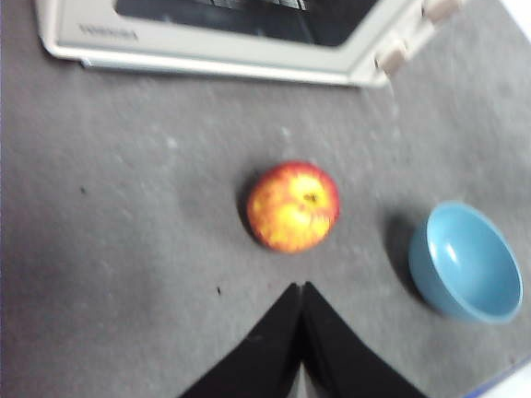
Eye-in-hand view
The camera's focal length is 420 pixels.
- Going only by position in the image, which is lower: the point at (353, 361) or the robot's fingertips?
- The point at (353, 361)
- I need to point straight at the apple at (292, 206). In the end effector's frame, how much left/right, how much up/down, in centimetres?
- Left 0.8 centimetres, down 4.9 centimetres
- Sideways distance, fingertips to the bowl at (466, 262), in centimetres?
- Right 17.8 centimetres
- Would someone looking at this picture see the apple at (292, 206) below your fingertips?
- No
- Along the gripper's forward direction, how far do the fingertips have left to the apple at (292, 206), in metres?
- Approximately 0.188 metres
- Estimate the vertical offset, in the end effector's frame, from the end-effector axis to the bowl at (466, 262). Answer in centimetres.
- Down 16.0 centimetres
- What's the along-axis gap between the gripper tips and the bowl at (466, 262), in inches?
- Approximately 11.8 inches
